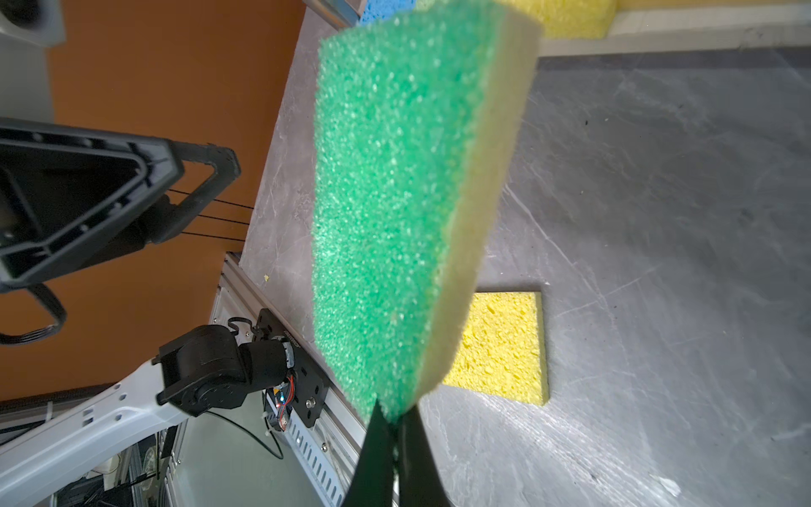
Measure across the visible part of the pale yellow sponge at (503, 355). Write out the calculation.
Physical size ~ 7.9 cm
Edges: (494, 394), (518, 292)
Apparent size = sqrt((518 - 494)**2 + (394 - 292)**2) = 105 px
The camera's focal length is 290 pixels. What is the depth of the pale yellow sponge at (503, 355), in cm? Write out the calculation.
Depth = focal length * physical size / apparent size = 290 * 7.9 / 105 = 21.8 cm
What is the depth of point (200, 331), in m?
0.345
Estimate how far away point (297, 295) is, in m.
0.443
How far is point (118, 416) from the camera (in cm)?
29.2
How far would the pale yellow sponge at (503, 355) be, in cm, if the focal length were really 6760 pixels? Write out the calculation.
Depth = focal length * physical size / apparent size = 6760 * 7.9 / 105 = 508.6 cm
